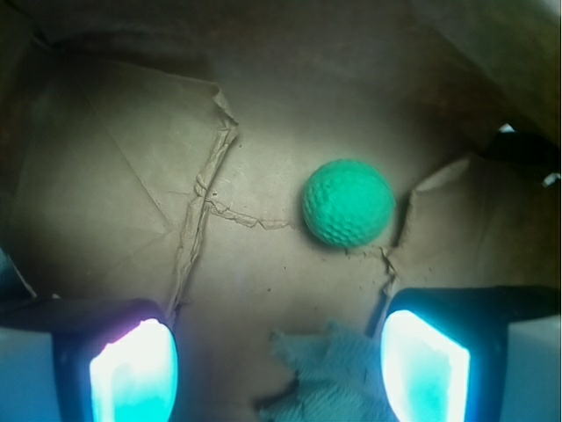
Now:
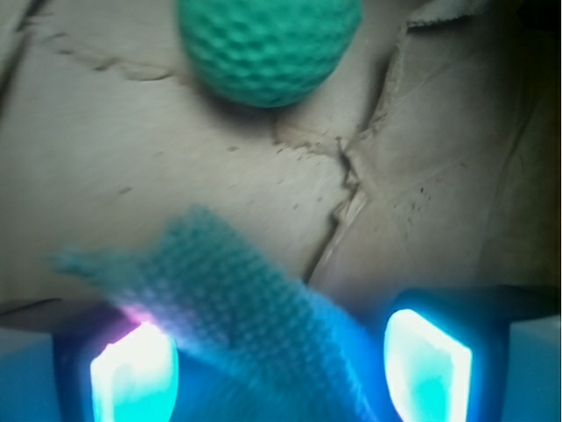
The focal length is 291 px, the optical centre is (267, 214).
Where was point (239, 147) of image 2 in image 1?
[327, 258]
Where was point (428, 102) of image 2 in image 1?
[428, 223]
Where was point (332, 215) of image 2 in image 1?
[382, 291]
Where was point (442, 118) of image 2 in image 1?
[437, 229]
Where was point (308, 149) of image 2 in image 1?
[365, 255]
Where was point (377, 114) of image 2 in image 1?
[402, 238]
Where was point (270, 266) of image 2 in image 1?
[351, 323]
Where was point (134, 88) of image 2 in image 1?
[270, 234]
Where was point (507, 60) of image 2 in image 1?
[475, 187]
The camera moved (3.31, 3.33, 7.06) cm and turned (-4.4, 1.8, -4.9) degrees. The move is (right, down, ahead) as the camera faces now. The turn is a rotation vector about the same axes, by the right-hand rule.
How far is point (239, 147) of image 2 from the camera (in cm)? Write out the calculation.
Match in image 1: (327, 258)
Lens distortion: small
Without the rotation = (327, 258) rotated by (4.4, -1.8, 4.9) degrees = (314, 240)
Parallax in y = 240 − 147 = 93 px
Pixels from centre = 240 − 214 = 26 px
Depth = (focal length × move down − pixels from centre × move ahead) / parallax = (291 × 3.33 − 26 × 7.06) / 93 = (969.03 − 183.56) / 93 = 785.47 / 93 = 8.4 cm
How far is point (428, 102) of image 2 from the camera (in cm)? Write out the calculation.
Match in image 1: (428, 223)
Lens distortion: too large to triangulate
Depth ≈ 8.3 cm
